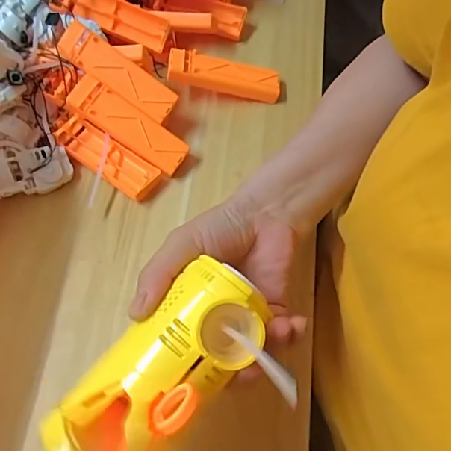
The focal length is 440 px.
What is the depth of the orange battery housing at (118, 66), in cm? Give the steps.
Edges: (63, 34), (171, 111)
Actual size ~ 11.6 cm
Size in the image = sqrt((171 - 63)**2 + (111 - 34)**2) = 133 px
Distance = focal length * actual size / size in the image = 440 * 11.6 / 133 = 38.4 cm
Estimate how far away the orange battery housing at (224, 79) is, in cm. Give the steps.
Edges: (167, 62), (280, 90)
Actual size ~ 11.1 cm
Size in the image = sqrt((280 - 167)**2 + (90 - 62)**2) = 116 px
Distance = focal length * actual size / size in the image = 440 * 11.1 / 116 = 42.1 cm
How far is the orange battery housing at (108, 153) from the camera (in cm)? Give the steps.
Edges: (55, 122), (153, 189)
Actual size ~ 10.6 cm
Size in the image = sqrt((153 - 55)**2 + (189 - 122)**2) = 119 px
Distance = focal length * actual size / size in the image = 440 * 10.6 / 119 = 39.2 cm
